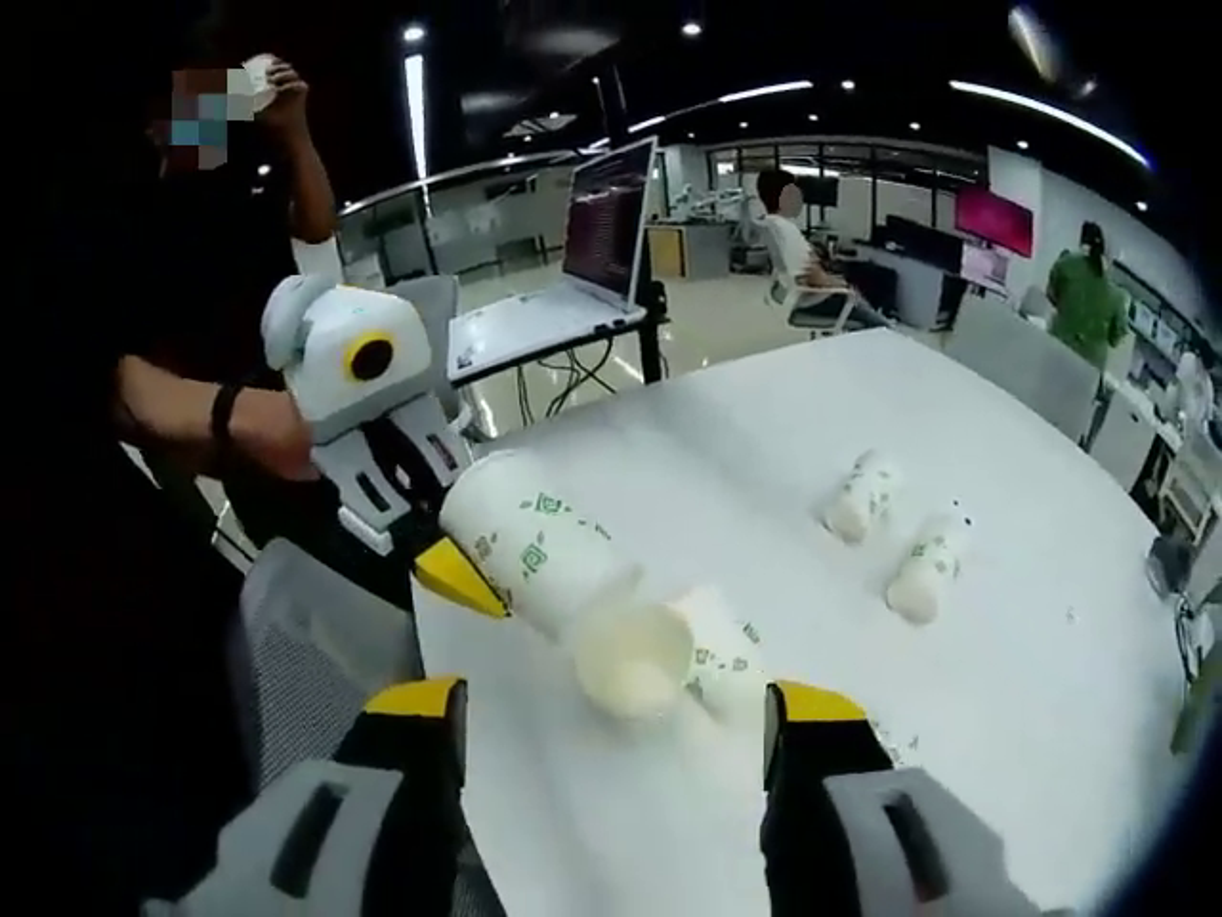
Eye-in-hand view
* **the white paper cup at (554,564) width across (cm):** 5.2
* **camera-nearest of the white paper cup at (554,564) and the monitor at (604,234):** white paper cup
